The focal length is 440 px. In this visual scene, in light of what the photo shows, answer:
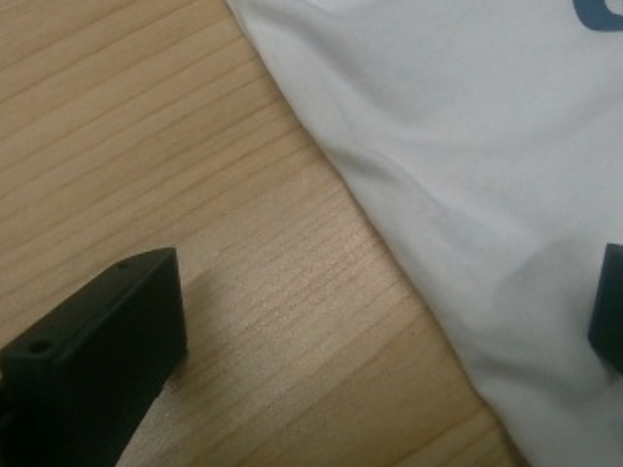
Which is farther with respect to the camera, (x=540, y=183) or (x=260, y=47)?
(x=260, y=47)

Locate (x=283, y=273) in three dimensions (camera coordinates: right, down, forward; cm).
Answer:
(-0.7, 0.9, 10.5)

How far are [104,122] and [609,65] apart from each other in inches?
5.50

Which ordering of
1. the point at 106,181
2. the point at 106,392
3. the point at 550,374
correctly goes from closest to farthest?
the point at 106,392 < the point at 550,374 < the point at 106,181

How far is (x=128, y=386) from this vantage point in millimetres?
71

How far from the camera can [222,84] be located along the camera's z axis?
0.124m

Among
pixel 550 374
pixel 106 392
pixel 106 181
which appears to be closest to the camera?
pixel 106 392

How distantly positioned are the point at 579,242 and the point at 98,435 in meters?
0.105

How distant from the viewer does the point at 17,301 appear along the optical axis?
0.107 m

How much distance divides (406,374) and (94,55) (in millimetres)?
122

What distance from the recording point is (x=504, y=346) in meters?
0.094

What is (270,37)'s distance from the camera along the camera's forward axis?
0.420 feet

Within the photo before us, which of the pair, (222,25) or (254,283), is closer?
(254,283)

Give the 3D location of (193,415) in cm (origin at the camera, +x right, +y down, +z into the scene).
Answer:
(-2.5, 3.9, 9.6)

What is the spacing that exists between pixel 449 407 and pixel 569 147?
7.3cm

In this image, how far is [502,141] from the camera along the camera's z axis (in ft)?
0.367

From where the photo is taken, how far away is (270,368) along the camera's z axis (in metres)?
0.099

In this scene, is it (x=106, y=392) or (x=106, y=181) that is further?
(x=106, y=181)

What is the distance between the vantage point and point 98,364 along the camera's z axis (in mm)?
63

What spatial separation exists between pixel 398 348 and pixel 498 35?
0.092 m

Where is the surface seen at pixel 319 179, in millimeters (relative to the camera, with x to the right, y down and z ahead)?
(2, -14, 113)

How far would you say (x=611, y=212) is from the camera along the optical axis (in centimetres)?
10.3
